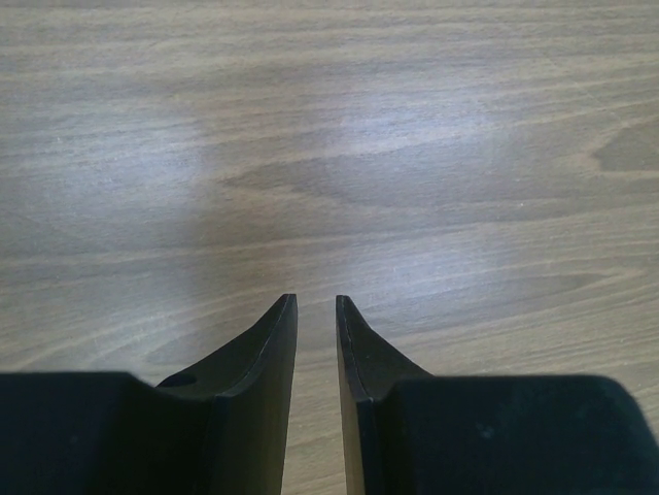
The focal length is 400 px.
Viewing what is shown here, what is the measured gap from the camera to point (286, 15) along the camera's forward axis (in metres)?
0.162

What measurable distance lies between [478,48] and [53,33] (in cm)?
17.4

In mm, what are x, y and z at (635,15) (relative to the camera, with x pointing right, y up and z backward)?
(150, 116, -197)

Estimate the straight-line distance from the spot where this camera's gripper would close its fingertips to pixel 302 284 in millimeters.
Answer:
45

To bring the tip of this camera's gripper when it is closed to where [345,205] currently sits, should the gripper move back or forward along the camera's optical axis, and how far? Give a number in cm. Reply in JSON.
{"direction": "forward", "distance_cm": 3.9}

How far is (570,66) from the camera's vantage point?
0.644 ft

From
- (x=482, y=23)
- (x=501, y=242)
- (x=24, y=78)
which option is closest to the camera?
(x=24, y=78)

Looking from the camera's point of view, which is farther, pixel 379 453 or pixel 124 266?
pixel 124 266

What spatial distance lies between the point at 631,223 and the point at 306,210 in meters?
0.190

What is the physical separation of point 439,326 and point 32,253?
7.56 inches

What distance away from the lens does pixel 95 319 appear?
0.175 m

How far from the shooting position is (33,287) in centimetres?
16.6

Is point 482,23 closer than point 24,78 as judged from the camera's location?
No

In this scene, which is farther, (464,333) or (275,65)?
(464,333)

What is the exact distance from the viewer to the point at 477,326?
0.223 meters

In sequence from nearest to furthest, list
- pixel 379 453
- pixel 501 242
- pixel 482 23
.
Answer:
pixel 379 453
pixel 482 23
pixel 501 242

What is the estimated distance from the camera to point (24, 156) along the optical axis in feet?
0.504

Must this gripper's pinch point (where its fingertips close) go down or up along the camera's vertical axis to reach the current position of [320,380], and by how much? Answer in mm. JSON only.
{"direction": "down", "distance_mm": 47}

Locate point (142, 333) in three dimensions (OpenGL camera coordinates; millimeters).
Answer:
(-86, -37, -181)

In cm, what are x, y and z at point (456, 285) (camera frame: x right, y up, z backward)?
(6.6, -1.7, -21.3)

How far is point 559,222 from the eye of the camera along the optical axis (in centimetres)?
21.8

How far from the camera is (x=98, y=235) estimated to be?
0.167 metres

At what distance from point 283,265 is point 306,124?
64 mm

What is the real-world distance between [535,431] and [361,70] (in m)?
0.170

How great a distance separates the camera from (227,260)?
0.596 ft

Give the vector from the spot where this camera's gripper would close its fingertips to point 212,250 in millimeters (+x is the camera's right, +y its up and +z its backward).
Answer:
(-47, 20, -30)

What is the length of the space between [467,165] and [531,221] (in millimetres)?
50
